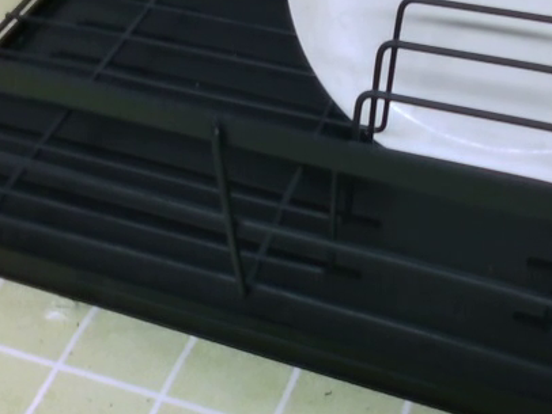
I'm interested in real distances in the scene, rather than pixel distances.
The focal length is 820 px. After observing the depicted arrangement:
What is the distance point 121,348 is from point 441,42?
0.659 feet

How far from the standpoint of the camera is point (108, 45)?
1.559ft

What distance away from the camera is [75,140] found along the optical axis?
17.06 inches

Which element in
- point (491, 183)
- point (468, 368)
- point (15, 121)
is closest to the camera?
point (491, 183)

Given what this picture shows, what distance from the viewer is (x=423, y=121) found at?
0.406 meters

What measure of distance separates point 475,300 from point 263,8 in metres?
0.224

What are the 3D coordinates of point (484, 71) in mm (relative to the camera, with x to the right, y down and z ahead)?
(95, -62, 380)

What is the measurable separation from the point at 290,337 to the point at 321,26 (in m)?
0.144

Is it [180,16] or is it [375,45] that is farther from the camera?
[180,16]

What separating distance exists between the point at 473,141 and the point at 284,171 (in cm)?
9.4

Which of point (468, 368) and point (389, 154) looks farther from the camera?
point (468, 368)

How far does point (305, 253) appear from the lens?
0.386m

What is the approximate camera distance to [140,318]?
385 mm

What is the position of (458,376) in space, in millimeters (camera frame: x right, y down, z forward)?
(76, 71, 339)

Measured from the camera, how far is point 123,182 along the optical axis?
1.361ft

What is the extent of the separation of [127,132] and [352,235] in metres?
0.133

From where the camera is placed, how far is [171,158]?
0.423 metres

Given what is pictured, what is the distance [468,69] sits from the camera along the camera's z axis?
1.251 feet

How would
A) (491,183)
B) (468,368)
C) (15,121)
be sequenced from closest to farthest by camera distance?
1. (491,183)
2. (468,368)
3. (15,121)

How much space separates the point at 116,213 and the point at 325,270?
108 millimetres

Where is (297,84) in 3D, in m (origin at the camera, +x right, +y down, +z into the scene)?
(0.011, -0.066, 0.450)

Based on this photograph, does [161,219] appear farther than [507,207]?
Yes

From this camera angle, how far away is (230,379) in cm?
36.1
